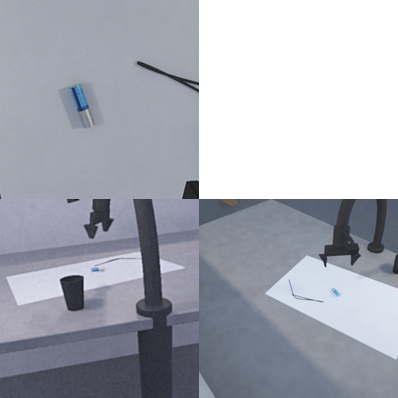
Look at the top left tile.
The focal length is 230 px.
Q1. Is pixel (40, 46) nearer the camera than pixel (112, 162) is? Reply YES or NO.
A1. YES

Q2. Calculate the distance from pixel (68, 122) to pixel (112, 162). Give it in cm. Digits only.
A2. 7.5

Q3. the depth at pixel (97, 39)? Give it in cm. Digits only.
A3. 25.3

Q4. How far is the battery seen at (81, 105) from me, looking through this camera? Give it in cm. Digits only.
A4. 25.0

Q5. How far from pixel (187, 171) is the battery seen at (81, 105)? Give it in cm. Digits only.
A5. 16.3

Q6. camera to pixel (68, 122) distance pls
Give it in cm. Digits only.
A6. 26.6

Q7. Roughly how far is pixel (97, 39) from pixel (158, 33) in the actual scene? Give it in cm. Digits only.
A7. 6.8

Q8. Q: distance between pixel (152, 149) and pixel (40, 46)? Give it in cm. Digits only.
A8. 18.2

